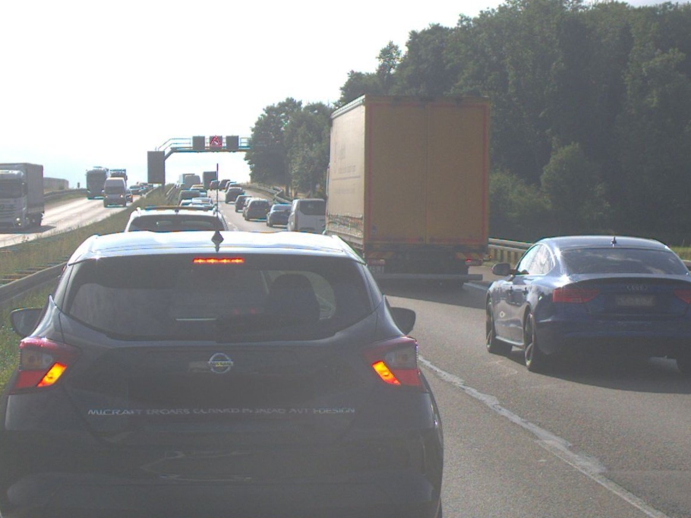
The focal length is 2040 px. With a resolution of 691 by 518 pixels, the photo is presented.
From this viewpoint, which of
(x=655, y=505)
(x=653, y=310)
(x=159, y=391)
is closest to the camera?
(x=159, y=391)

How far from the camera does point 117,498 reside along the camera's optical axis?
750cm

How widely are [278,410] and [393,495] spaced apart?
537 mm

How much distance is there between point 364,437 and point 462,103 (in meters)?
33.8

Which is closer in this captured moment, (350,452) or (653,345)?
(350,452)

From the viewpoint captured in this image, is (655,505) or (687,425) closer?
(655,505)

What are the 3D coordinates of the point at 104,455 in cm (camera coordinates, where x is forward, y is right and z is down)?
(741, -88, 71)

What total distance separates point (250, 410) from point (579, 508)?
3.87m

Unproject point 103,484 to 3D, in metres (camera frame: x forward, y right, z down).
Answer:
(7.40, -0.88, 0.82)

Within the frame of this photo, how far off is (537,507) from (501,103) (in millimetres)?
30658

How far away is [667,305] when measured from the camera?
19941 millimetres

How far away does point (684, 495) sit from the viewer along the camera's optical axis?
37.8ft

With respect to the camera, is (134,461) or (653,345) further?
(653,345)

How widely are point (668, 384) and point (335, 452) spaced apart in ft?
39.8

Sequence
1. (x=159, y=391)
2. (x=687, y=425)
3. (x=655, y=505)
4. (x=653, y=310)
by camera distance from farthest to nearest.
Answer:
(x=653, y=310), (x=687, y=425), (x=655, y=505), (x=159, y=391)

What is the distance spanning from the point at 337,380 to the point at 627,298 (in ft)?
40.4

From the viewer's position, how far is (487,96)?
1622 inches

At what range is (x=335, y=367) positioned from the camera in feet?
24.8

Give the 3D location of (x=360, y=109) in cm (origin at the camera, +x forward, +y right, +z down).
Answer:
(4117, 31, -301)

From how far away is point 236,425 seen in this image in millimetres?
7571

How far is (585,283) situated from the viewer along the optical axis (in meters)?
19.9

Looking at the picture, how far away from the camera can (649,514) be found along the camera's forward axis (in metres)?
10.6

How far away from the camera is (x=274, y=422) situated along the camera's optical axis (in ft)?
24.5
